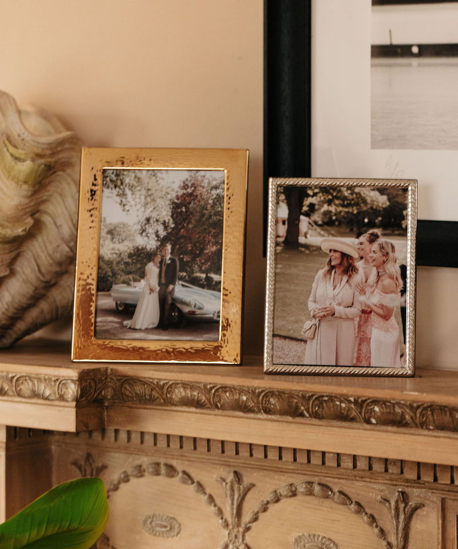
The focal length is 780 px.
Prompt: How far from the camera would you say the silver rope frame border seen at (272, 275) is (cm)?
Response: 76.5 centimetres

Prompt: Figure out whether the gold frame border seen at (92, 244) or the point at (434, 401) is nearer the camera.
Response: the point at (434, 401)

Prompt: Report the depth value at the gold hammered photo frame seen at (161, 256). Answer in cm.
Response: 79.7 centimetres

